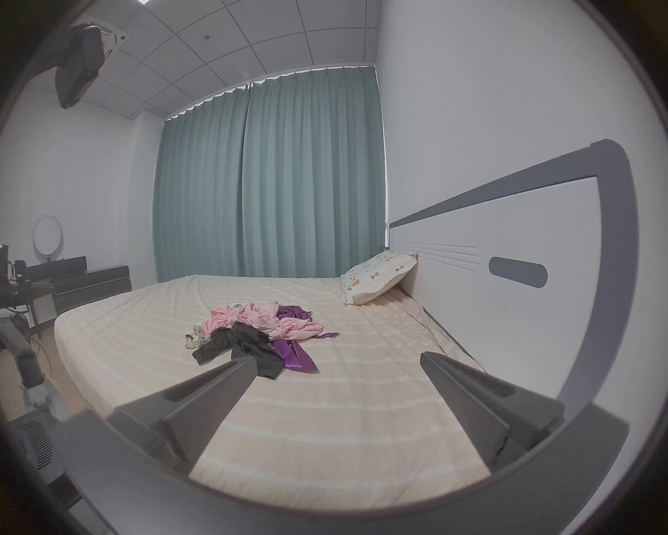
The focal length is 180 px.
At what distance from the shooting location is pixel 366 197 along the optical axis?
1.754 metres

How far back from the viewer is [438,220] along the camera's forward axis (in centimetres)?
59.3

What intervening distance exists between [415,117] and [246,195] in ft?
5.872

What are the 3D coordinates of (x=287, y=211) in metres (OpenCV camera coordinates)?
(-0.478, -0.588, 1.817)

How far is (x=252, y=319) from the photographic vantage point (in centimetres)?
53.6

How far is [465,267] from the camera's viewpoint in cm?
43.0

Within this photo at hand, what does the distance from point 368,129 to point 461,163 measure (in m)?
1.651

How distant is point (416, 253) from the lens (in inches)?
32.36

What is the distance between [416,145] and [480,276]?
2.517 ft

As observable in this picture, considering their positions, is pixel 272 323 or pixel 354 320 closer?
pixel 272 323

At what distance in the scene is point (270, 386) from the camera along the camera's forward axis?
0.354m

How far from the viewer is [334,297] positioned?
0.971 metres

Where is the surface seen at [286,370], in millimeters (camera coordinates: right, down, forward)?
(-120, 262, 418)

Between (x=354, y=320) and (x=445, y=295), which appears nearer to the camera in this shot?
(x=445, y=295)

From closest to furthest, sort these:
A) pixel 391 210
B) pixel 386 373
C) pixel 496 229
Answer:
pixel 496 229, pixel 386 373, pixel 391 210

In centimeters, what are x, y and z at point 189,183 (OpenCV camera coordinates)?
(-192.1, -112.7, 186.4)

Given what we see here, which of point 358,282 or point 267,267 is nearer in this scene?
point 358,282

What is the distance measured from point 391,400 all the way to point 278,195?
194.9 centimetres

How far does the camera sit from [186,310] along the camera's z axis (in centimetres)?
73.8

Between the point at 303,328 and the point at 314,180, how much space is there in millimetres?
1605

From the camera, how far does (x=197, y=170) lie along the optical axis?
1.832m

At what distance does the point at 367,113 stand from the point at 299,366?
228.6cm

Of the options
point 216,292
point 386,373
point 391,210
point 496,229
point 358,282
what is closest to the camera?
point 496,229
